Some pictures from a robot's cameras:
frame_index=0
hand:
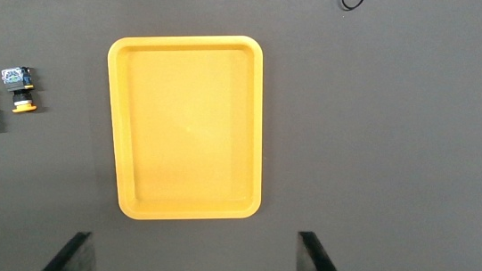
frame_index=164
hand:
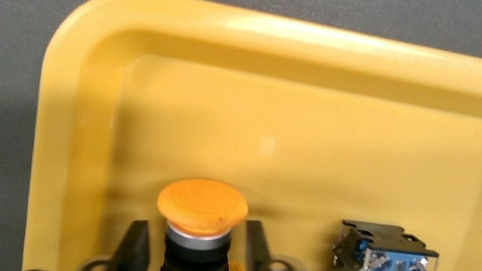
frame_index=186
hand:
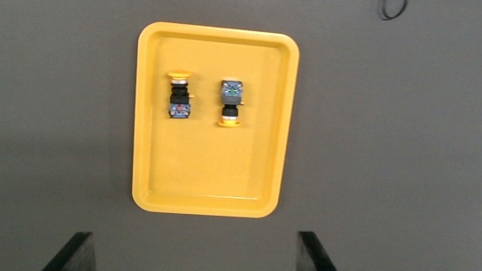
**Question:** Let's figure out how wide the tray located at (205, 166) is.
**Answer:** Approximately 0.270 m.

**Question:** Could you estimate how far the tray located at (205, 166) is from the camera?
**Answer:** Approximately 0.644 m.

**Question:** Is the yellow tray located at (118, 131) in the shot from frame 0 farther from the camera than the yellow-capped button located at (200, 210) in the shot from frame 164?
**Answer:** Yes.

